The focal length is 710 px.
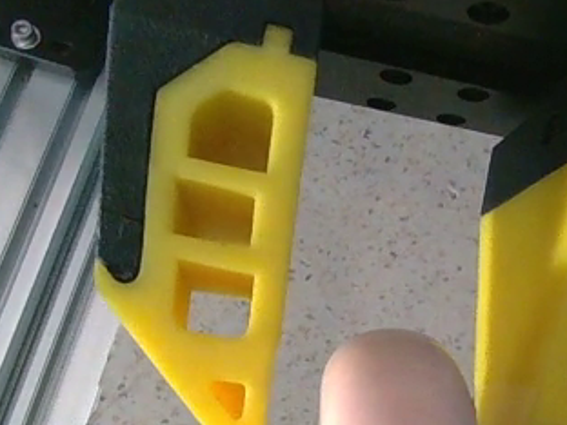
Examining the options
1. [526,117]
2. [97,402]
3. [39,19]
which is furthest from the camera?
[39,19]

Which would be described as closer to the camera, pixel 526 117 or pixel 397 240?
pixel 526 117

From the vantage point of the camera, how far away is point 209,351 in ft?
0.334

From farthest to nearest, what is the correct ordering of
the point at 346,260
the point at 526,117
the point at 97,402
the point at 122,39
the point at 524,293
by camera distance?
the point at 346,260 > the point at 97,402 > the point at 526,117 > the point at 524,293 > the point at 122,39

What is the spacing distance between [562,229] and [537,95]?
0.119 feet

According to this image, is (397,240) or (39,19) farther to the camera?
(39,19)

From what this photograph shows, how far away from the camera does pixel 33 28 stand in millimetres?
387

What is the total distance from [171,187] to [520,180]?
71mm

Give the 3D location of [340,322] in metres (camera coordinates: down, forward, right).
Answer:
(0.054, 0.350, 0.028)

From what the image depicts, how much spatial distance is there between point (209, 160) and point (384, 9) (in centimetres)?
4.2

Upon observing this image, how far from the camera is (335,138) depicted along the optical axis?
38.5cm

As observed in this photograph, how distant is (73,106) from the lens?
388mm

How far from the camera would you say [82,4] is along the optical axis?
39.4 cm

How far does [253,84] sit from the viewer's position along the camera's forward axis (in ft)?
0.318

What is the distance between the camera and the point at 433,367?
0.275 ft

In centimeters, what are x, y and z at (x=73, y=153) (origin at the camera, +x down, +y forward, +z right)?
(-2.8, 37.9, -10.2)

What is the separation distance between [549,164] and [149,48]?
0.228 feet

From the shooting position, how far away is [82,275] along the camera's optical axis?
35.9cm

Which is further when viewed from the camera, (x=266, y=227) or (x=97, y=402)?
(x=97, y=402)

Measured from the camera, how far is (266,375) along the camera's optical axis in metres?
0.101

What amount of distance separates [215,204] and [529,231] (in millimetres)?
57

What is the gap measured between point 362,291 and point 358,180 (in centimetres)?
6.0

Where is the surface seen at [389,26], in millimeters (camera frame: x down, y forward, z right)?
(-32, 128, 19)
